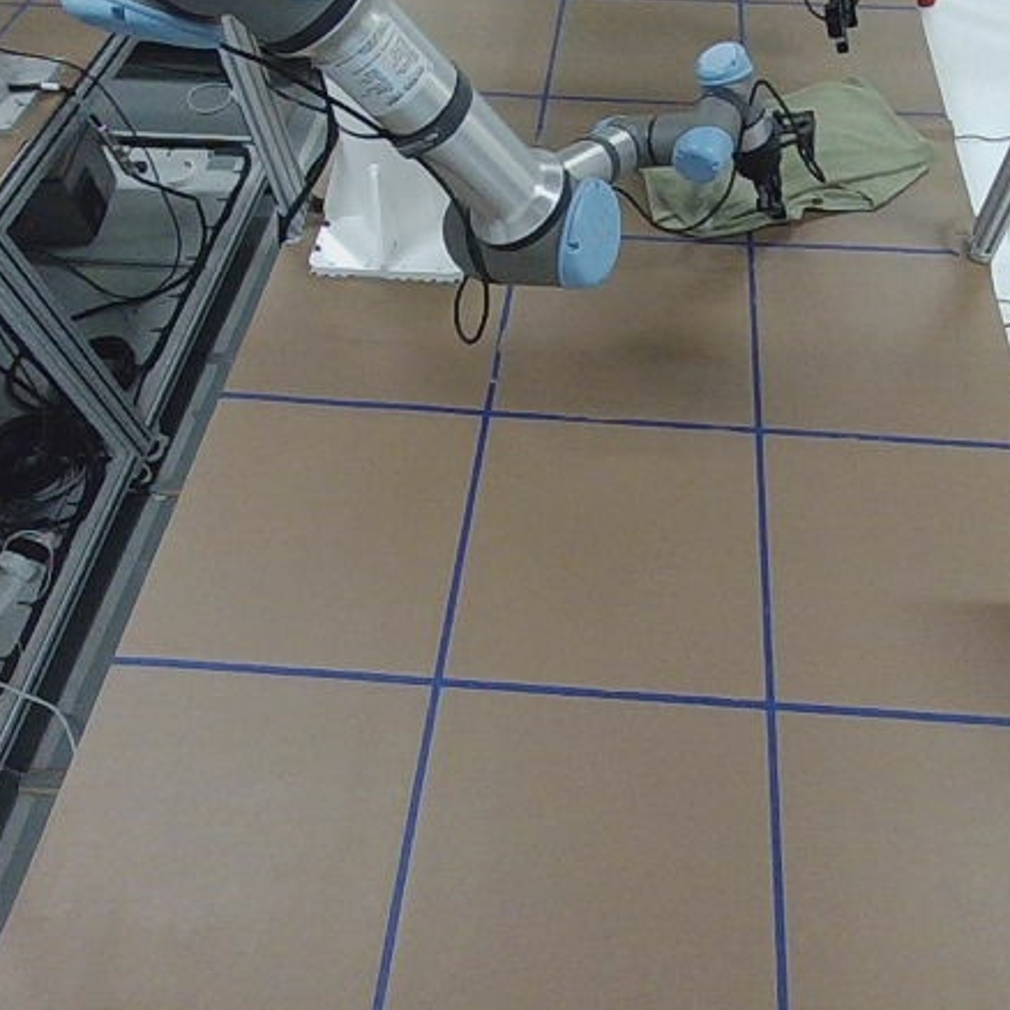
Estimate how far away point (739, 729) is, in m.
0.990
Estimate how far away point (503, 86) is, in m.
1.725
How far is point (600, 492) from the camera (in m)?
1.175
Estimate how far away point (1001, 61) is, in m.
1.977
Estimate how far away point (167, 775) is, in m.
0.960
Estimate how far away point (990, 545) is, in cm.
112.7
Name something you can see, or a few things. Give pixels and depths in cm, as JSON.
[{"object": "green long-sleeve shirt", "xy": [865, 151], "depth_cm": 160.1}, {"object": "white pedestal base", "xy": [393, 224], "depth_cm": 140.5}]
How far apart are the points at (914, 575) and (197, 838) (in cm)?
90.2
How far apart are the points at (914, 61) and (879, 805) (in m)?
1.521
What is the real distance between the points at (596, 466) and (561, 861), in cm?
50.6
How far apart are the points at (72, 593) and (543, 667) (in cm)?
141.7
